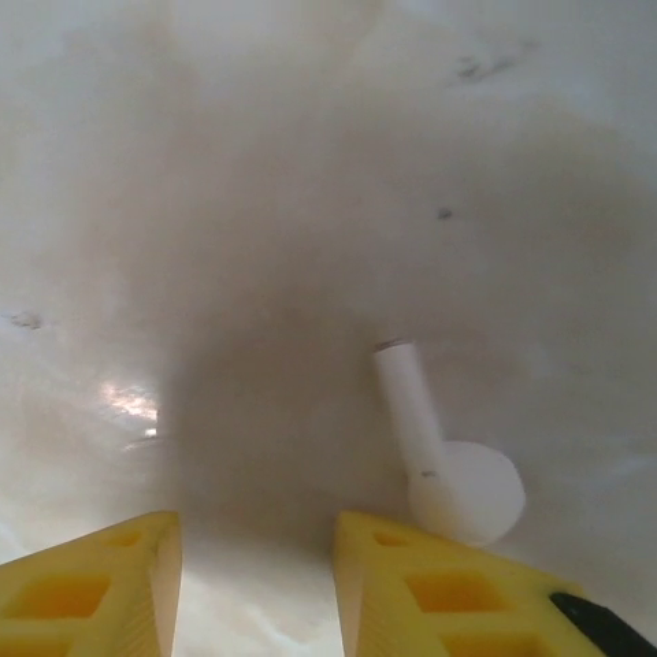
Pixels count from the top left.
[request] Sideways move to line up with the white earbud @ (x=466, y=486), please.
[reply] right: 3.3 centimetres
